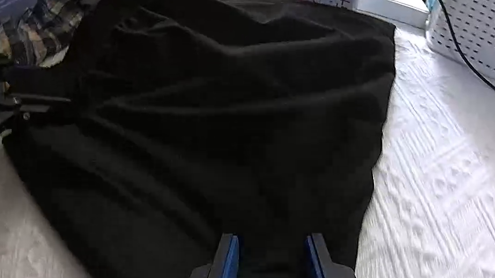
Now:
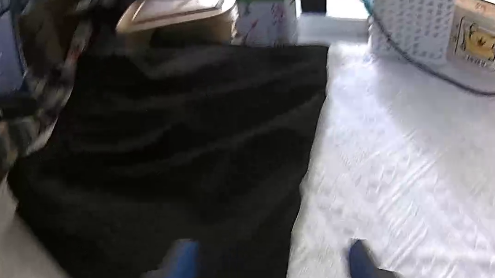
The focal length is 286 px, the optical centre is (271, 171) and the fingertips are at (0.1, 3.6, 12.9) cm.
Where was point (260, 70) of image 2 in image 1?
[334, 29]
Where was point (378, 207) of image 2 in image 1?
[446, 209]
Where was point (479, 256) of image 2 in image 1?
out of view
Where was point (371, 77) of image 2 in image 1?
[431, 70]
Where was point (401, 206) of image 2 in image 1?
[466, 212]
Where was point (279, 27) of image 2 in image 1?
out of view
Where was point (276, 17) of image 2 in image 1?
out of view
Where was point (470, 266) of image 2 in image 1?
out of view
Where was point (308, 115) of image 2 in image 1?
[382, 91]
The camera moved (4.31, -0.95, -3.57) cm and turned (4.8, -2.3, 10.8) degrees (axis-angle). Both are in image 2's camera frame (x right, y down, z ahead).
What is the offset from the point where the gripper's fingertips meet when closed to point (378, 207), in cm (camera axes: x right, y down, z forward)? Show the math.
Same point in image 1: (446, 209)
Lens distortion: too large to triangulate
Depth ≈ 17.6 cm
Right of the camera ≈ 7.0 cm
Down from the camera ≈ 2.3 cm
From the fingertips = (right, down, depth) - fingertips = (7.0, 2.3, 17.6) - (0.1, 3.6, 12.9) = (6.9, -1.3, 4.7) cm
Between the fingers? no
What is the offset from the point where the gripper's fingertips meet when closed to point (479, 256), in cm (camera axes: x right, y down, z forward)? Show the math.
Same point in image 1: out of view, so can't triangulate
Depth ≈ 14.0 cm
Right of the camera ≈ 13.2 cm
Down from the camera ≈ 5.4 cm
From the fingertips = (right, down, depth) - fingertips = (13.2, 5.4, 14.0) - (0.1, 3.6, 12.9) = (13.1, 1.8, 1.1) cm
Between the fingers? no
